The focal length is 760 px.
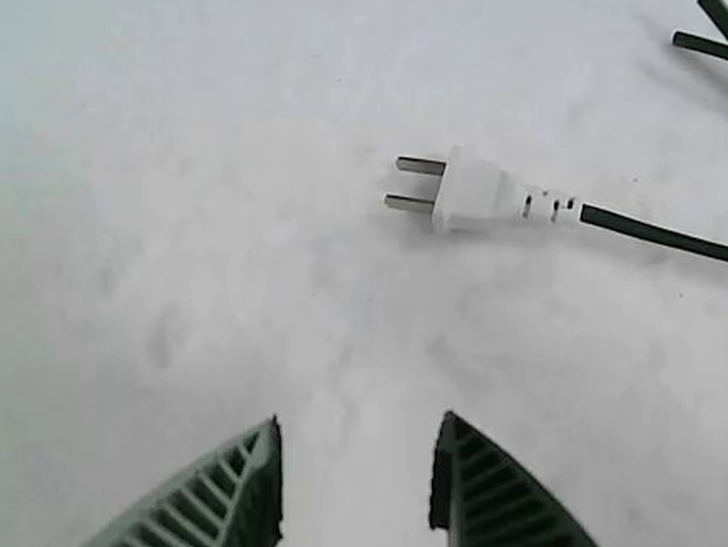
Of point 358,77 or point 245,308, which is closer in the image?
point 245,308

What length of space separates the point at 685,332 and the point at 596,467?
0.038m

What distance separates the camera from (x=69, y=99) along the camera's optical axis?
207 mm

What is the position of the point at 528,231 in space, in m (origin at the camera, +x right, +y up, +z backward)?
(0.040, 0.010, -0.190)

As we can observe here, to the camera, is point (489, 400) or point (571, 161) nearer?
point (489, 400)

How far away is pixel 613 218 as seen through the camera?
0.186m

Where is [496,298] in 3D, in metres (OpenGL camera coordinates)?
(0.031, -0.006, -0.185)

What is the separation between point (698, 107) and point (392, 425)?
113 mm

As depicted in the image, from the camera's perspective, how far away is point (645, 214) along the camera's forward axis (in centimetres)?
19.2

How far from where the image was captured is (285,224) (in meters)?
0.193

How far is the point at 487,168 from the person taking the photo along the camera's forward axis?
0.613 ft

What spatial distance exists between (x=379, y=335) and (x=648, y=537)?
72mm

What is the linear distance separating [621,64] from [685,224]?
1.84 inches

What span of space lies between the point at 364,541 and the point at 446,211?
7.8cm

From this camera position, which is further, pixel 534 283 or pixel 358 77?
pixel 358 77

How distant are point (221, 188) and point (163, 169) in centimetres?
1.7

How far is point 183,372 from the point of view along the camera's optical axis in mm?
180

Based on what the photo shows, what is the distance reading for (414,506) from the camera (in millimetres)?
169

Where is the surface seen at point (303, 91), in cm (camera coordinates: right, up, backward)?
(-1.6, 4.9, -20.7)

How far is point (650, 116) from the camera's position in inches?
7.94

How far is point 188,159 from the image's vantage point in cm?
20.0
